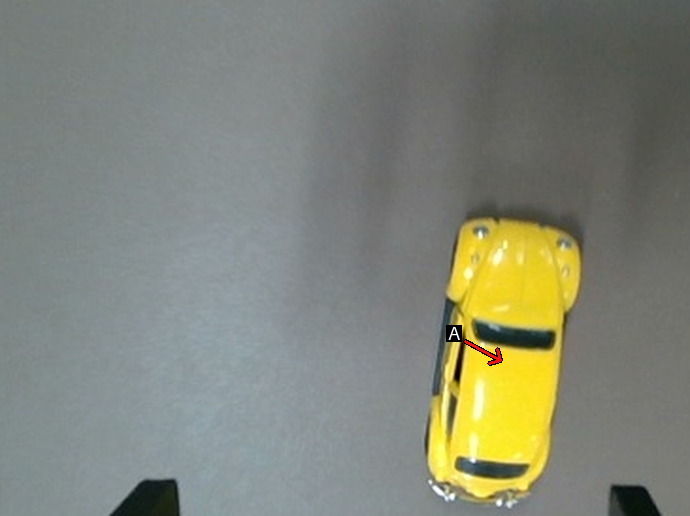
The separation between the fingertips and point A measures 3.6 inches.
